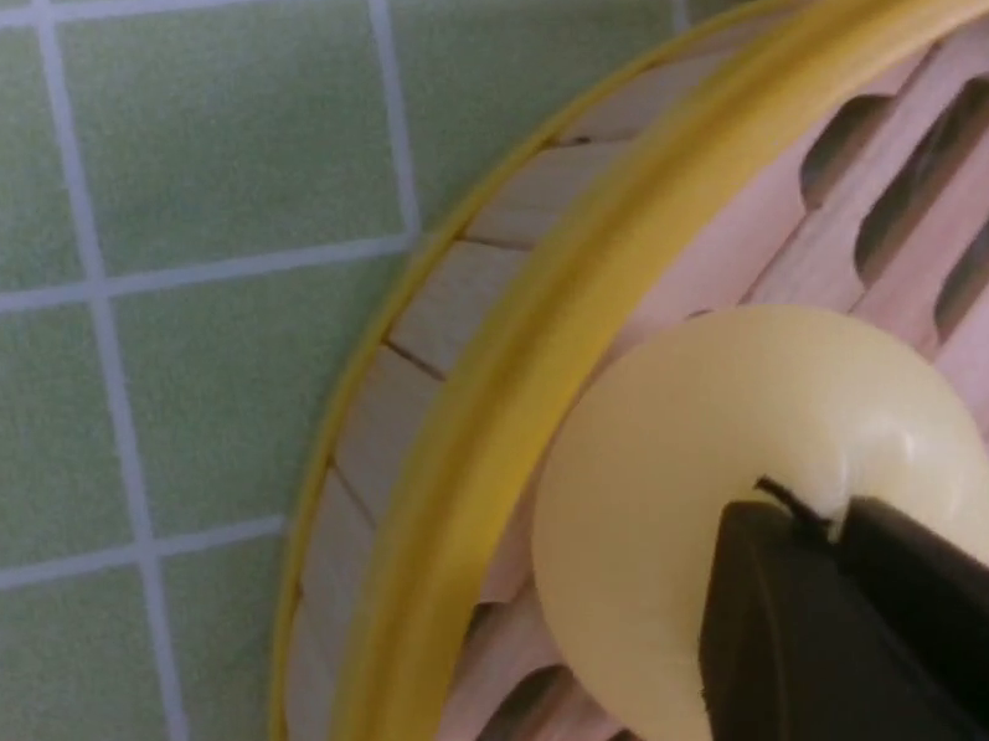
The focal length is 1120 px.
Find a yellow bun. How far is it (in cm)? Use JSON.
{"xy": [777, 391], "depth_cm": 11.9}
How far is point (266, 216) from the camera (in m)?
0.167
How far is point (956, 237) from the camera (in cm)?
16.1
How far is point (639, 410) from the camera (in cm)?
12.3
